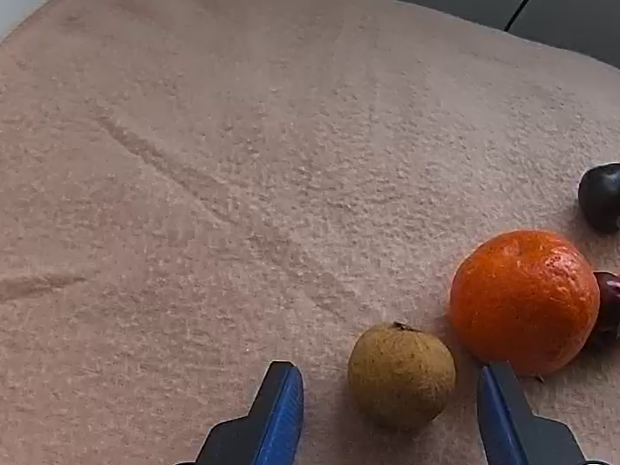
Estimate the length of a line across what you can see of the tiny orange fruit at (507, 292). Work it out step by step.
Actual size ≈ 4.0 cm
Opposite edges: (455, 273), (594, 325)
Size in pixels = √((594 - 455)² + (325 - 273)²) = 148 px
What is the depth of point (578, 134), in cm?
22.9
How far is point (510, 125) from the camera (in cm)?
22.3
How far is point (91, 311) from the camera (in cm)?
12.5
